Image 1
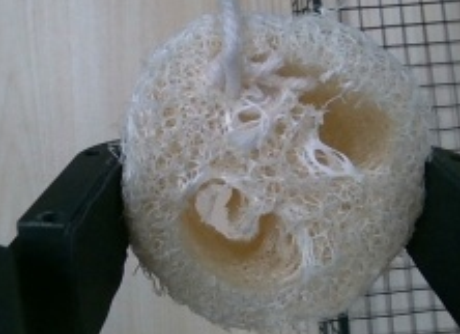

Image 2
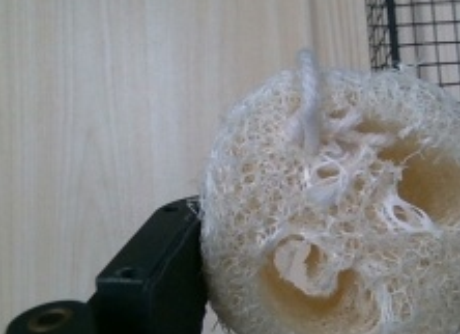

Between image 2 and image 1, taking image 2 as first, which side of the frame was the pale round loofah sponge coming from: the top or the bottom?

The bottom

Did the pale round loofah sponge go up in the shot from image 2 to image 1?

Yes

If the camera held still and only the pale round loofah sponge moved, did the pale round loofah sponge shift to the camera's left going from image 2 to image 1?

Yes

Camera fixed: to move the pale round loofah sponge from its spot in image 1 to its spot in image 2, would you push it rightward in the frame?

Yes

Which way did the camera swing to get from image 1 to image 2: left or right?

Left

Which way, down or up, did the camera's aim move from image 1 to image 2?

Up

